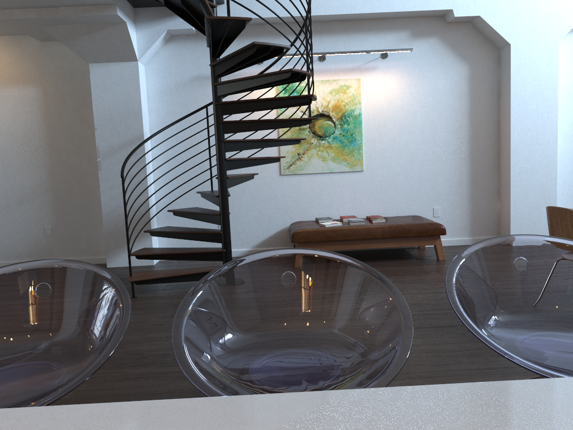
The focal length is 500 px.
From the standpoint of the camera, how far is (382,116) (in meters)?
6.51

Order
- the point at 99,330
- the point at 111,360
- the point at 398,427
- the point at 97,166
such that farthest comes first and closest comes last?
the point at 97,166
the point at 111,360
the point at 99,330
the point at 398,427

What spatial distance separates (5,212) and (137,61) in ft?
8.80

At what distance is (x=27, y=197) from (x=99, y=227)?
3.30ft

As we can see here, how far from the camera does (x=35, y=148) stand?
6.46 metres

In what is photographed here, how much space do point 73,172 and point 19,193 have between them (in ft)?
2.52

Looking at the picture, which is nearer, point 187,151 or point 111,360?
point 111,360

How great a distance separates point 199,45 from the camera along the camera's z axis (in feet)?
20.9

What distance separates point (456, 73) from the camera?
6463 mm

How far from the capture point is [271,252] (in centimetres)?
132

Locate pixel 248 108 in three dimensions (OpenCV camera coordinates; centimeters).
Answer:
(-38, -105, 490)

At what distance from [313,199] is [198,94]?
2.02 metres

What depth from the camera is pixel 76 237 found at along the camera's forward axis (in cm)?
660

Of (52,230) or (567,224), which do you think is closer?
(567,224)

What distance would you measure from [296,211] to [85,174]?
281cm

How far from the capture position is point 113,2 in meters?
5.23

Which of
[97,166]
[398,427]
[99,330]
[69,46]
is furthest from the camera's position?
[97,166]

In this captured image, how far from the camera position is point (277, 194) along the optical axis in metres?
6.59

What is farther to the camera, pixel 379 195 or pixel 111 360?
pixel 379 195

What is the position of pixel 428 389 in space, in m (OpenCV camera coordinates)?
(0.24, 0.29, 0.83)

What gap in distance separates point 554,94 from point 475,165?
1263 millimetres

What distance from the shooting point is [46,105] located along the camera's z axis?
21.0 feet

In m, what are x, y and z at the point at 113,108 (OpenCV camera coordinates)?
(-2.14, -1.32, 6.13)
